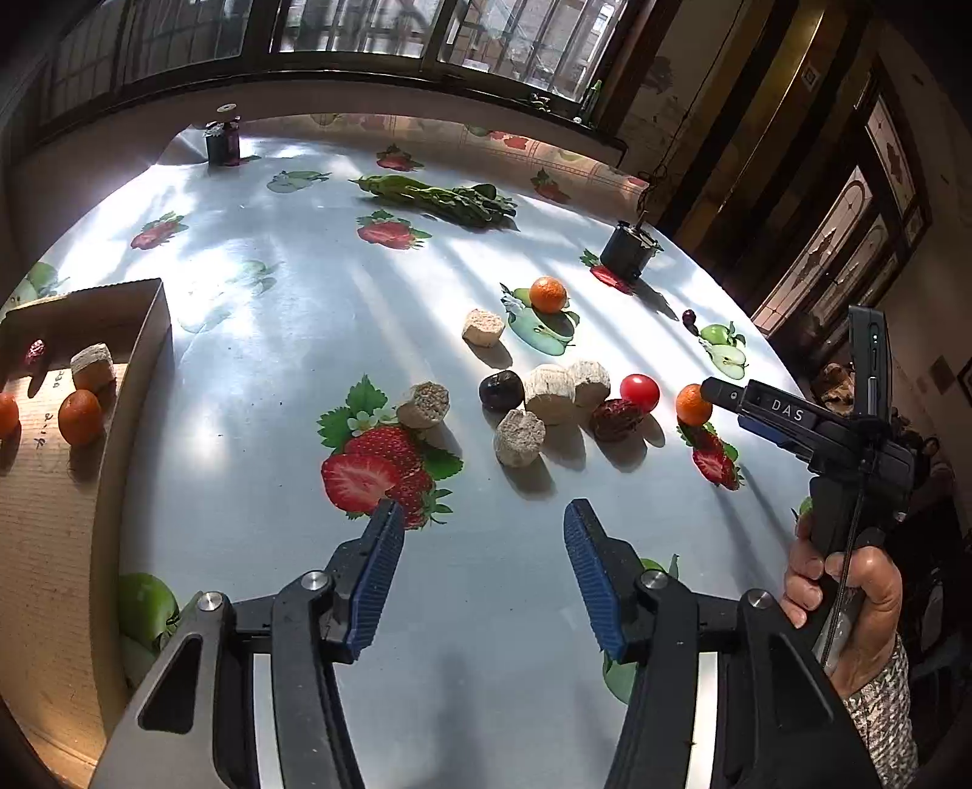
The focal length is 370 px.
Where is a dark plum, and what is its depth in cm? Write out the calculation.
Position in the image: (500, 389)
Opposite edges: (480, 401), (523, 384)
Apparent span = sqrt((523 - 480)^2 + (401 - 384)^2) = 46 px
Real span: about 2.8 cm
Distance = focal length * real span / apparent span = 370 * 2.8 / 46 = 22.5 cm
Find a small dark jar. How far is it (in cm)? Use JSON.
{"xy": [222, 143], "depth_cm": 34.9}
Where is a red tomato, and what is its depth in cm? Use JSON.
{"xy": [640, 392], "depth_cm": 25.8}
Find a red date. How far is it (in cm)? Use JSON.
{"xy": [615, 418], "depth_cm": 23.4}
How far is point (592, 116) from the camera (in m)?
1.010
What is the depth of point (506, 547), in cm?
18.0
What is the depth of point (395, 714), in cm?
11.5
